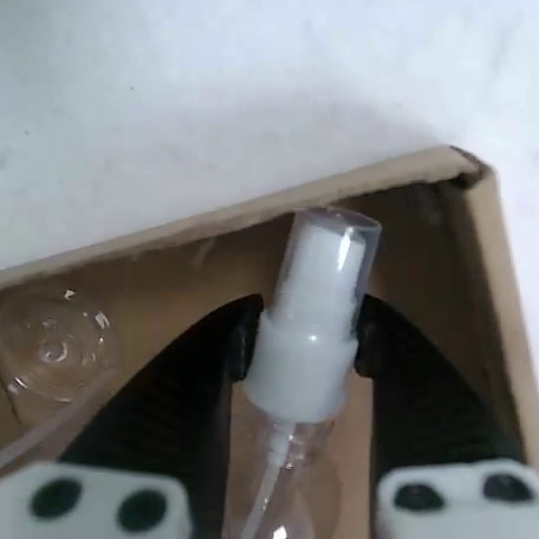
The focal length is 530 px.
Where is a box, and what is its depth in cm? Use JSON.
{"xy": [445, 272], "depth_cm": 14.3}
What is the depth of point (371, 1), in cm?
13.0
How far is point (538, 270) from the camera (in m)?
0.140
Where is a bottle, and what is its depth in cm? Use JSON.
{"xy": [305, 341], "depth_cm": 12.3}
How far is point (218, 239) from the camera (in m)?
0.151
